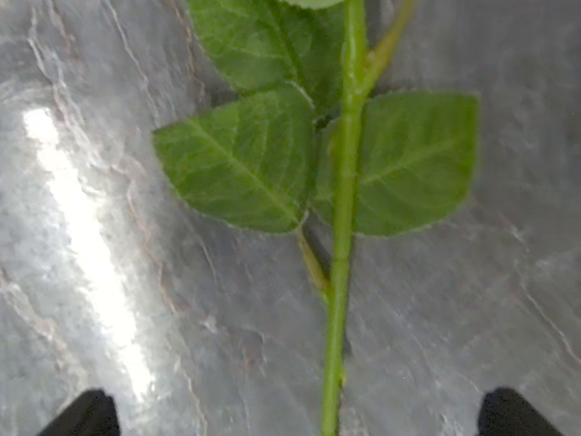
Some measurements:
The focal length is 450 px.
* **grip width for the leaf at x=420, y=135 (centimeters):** 2.8
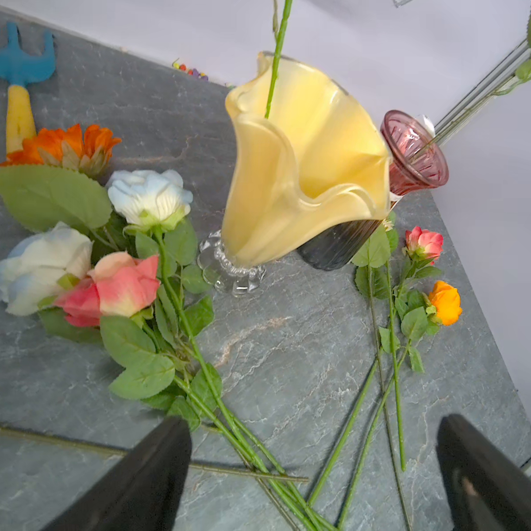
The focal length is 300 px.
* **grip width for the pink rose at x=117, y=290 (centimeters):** 5.0
